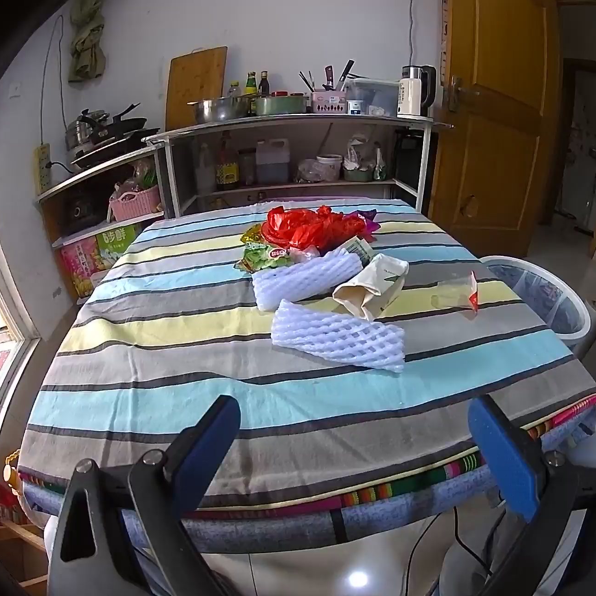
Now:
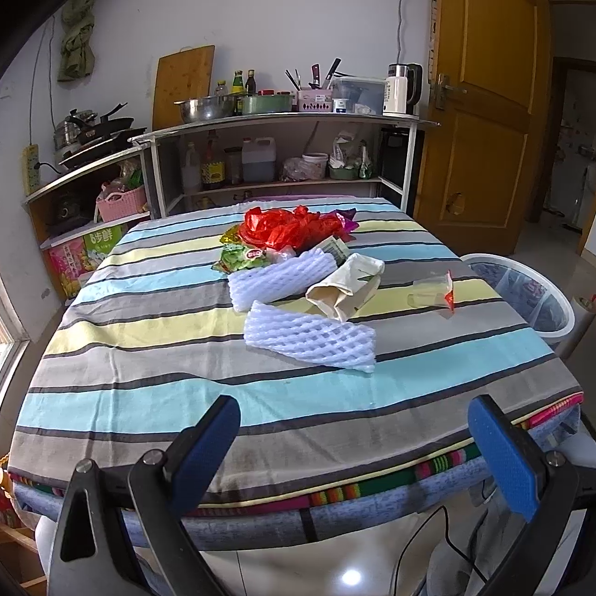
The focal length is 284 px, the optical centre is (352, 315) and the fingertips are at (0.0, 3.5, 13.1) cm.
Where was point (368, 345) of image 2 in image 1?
[398, 345]
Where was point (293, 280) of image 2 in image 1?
[318, 280]
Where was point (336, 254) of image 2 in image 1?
[361, 255]
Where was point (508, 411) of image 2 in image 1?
[531, 411]
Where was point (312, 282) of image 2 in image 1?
[338, 282]
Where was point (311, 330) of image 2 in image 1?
[341, 330]
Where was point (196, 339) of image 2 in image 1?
[219, 338]
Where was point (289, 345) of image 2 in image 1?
[318, 344]
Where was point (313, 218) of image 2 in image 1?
[337, 218]
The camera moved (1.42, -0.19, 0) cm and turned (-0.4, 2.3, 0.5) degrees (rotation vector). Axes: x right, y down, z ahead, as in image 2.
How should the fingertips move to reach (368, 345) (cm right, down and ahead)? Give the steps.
In image 1: (398, 345)
Lens distortion: small
Without the rotation = (398, 345) rotated by (0.4, -2.3, -0.5) degrees = (387, 342)
Shift in x = 387 − 368 = 19 px
Pixels from centre = 387 − 352 = 35 px
Depth = (focal length × move right − pixels from centre × move ahead) ÷ shift = (284 × 1.42 − 35 × 0) ÷ 19 = (403.28 − 0) ÷ 19 = 403.28 ÷ 19 = 21.2 cm
Right of the camera = (x − centre x) × depth ÷ focal length = (368 − 352) × 21.2 ÷ 284 = 1.2 cm
Down from the camera = (y − centre y) × depth ÷ focal length = (345 − 315) × 21.2 ÷ 284 = 2.2 cm
Offset = (right, down, depth) − fingertips = (1.2, 2.2, 21.2) − (0.0, 3.5, 13.1) = (1.2, -1.3, 8.1) cm
Between the fingers? no
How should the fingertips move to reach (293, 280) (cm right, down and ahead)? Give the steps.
In image 1: (318, 280)
Lens distortion: too large to triangulate
Depth ≈ 27.8 cm
Right of the camera = (x − centre x) × depth ÷ focal length = (293 − 352) × 27.8 ÷ 284 = -5.8 cm
Down from the camera = (y − centre y) × depth ÷ focal length = (280 − 315) × 27.8 ÷ 284 = -3.4 cm
Offset = (right, down, depth) − fingertips = (-5.8, -3.4, 27.8) − (0.0, 3.5, 13.1) = (-5.8, -6.9, 14.7) cm
Between the fingers? no
